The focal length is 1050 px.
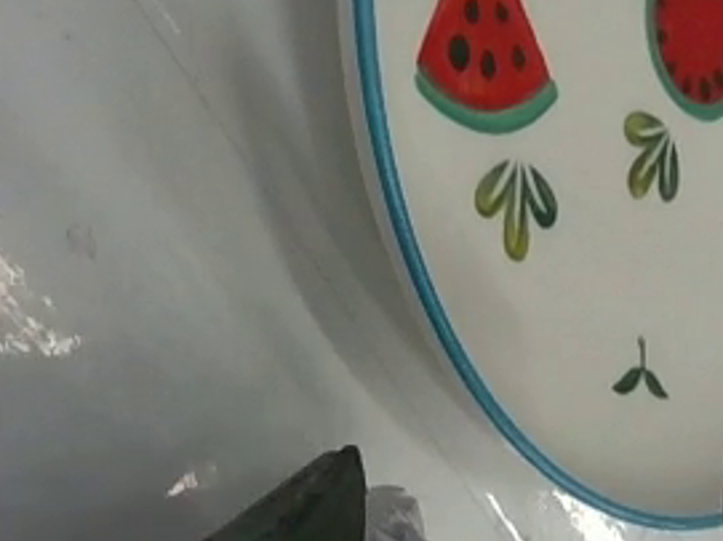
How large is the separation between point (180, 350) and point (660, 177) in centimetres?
11.0

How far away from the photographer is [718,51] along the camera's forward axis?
0.749 ft

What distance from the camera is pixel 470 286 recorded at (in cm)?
18.3

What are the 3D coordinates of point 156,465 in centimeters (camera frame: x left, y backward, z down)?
(2.9, -15.9, 2.9)

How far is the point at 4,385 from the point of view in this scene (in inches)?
5.74

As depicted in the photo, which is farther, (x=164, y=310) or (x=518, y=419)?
(x=518, y=419)

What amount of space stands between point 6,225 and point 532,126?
0.09 metres

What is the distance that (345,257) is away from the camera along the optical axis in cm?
17.8

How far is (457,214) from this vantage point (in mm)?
181

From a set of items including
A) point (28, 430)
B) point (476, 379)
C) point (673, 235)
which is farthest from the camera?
point (673, 235)

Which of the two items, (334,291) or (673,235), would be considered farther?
(673,235)

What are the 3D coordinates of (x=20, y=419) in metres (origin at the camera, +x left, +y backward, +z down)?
(0.044, -0.147, 0.020)

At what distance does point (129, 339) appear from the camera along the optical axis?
0.16 meters

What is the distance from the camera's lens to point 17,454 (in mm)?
147

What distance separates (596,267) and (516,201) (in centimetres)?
2.6

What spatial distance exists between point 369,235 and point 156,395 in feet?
0.15

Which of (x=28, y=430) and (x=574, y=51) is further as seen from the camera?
(x=574, y=51)

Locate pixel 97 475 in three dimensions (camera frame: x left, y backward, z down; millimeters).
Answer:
(36, -154, 29)

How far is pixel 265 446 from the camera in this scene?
17.0cm

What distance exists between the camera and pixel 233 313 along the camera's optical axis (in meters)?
0.17

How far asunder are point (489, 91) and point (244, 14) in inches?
1.78

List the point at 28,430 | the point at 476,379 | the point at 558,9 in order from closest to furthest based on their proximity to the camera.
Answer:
1. the point at 28,430
2. the point at 476,379
3. the point at 558,9
